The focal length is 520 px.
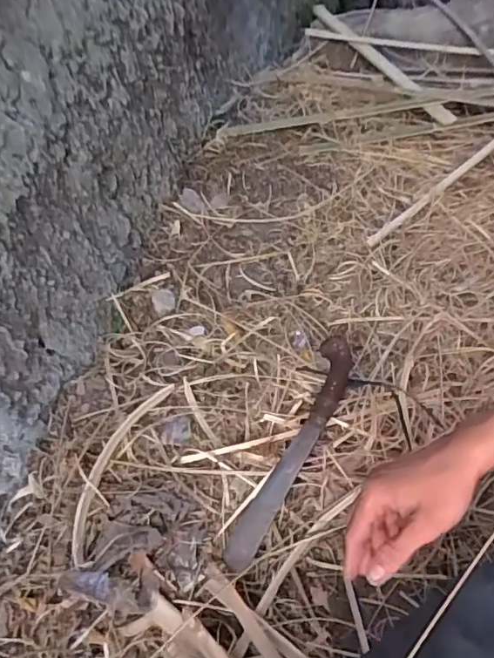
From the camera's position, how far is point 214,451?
33.33 inches

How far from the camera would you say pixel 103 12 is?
1140mm

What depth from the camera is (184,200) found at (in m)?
1.30

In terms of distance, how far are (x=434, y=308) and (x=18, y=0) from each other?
0.84m

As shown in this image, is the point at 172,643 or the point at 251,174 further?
the point at 251,174

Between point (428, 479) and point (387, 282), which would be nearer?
point (428, 479)

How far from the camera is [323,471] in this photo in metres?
0.80

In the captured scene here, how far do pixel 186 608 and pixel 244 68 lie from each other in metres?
1.65

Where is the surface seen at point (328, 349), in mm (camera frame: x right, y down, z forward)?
(143, 38, 893)

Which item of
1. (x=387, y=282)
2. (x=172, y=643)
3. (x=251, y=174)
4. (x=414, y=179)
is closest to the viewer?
(x=172, y=643)

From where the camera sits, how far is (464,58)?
5.034ft

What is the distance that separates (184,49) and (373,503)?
1.36 meters

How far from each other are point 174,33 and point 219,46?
0.38 metres

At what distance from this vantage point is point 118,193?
3.839ft

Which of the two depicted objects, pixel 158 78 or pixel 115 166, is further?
pixel 158 78

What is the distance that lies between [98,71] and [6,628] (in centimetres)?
98.4

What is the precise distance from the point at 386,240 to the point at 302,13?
179.5 centimetres

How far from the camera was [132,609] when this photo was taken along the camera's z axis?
2.341ft

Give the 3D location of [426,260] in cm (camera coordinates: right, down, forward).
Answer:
(38.4, -14.2, 109.4)

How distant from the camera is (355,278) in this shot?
3.617ft

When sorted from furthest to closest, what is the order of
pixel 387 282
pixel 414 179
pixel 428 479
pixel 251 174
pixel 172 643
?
pixel 251 174, pixel 414 179, pixel 387 282, pixel 172 643, pixel 428 479

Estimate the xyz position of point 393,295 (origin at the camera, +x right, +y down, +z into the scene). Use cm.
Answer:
(30.0, -6.3, 104.7)

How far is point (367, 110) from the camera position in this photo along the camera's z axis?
1443mm
